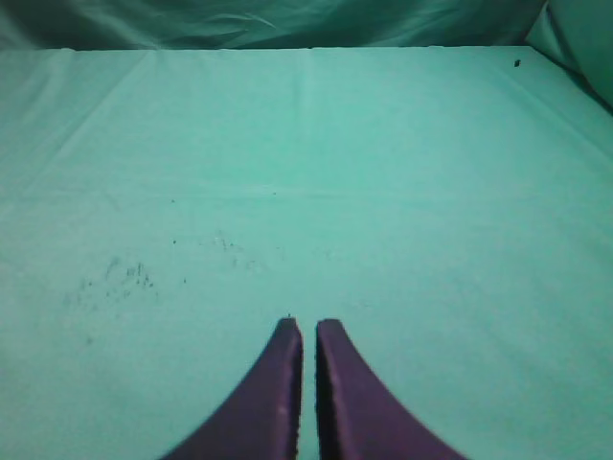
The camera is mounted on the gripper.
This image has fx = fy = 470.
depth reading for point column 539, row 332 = 11 in
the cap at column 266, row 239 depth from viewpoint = not in this picture
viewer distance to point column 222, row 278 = 13 in
